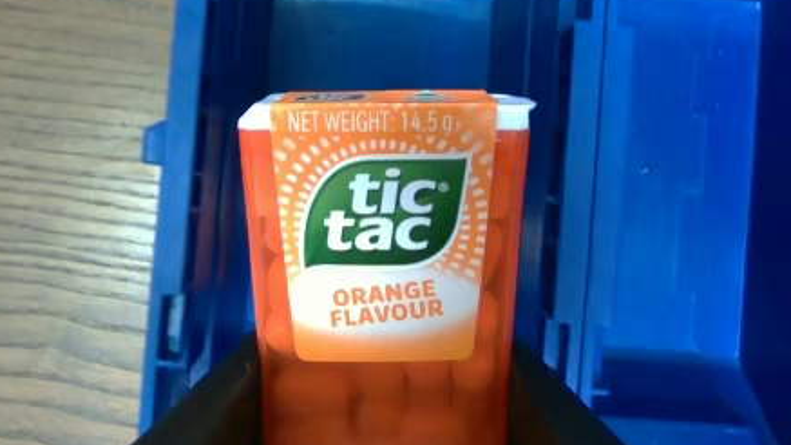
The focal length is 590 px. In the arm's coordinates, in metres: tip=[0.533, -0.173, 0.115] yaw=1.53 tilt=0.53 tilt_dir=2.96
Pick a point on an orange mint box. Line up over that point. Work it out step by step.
Orange mint box: pixel (386, 254)
Spot straight below the gripper: (375, 371)
Offset right in the image ≈ 0.000 m
Offset up in the image ≈ 0.021 m
Image right, in the arm's axes = (cos(yaw), sin(yaw)) = (cos(1.53), sin(1.53)) = (0.041, 0.999)
Image up, in the arm's axes = (-sin(yaw), cos(yaw)) = (-0.999, 0.041)
Move = offset right · image right + offset up · image up = 0.000 · (0.041, 0.999) + 0.021 · (-0.999, 0.041) = (-0.021, 0.001) m
New position = tip + move = (0.533, -0.173) + (-0.021, 0.001) = (0.512, -0.172) m
Distance to move = √((-0.021)² + 0.001²) = 0.021 m
Lined up already (within 0.02 m)? 0.021 ≥ 0.02, so no
